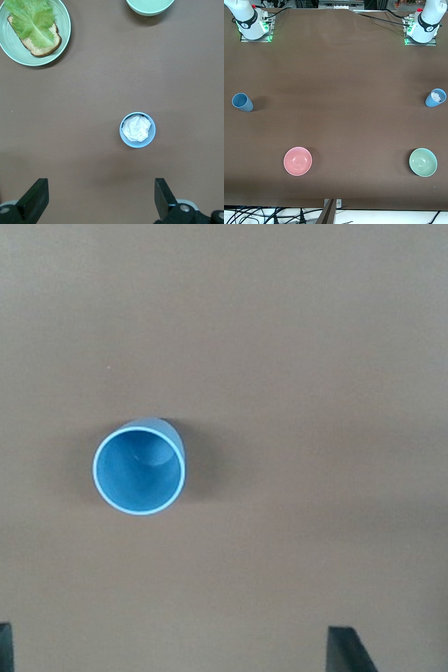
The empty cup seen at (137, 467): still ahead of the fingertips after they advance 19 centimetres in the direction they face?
yes

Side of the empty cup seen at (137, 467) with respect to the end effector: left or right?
left

